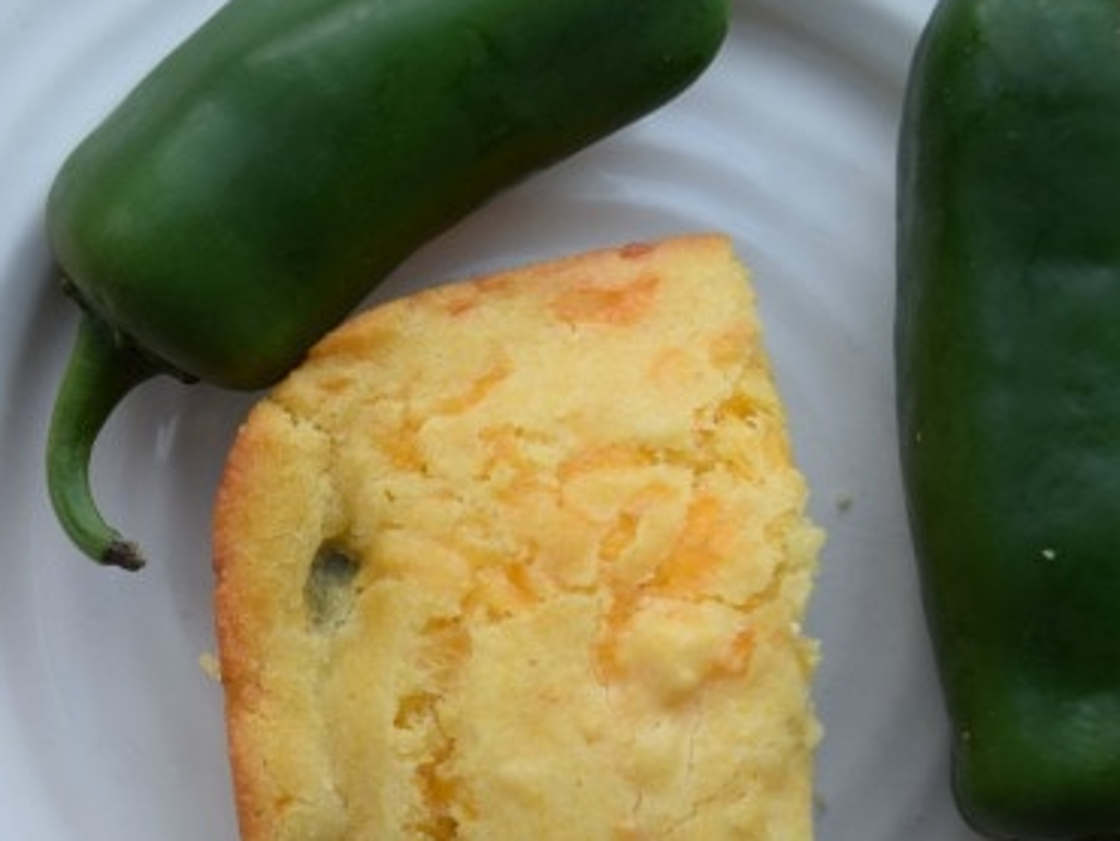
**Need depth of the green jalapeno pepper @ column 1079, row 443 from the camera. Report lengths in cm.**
26.4

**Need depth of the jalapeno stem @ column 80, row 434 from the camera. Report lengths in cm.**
27.6

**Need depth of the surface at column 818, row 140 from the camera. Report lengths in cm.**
29.6

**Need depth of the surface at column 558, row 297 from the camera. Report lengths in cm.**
27.5

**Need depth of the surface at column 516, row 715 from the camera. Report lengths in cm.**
26.6

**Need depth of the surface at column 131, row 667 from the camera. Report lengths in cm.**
29.4

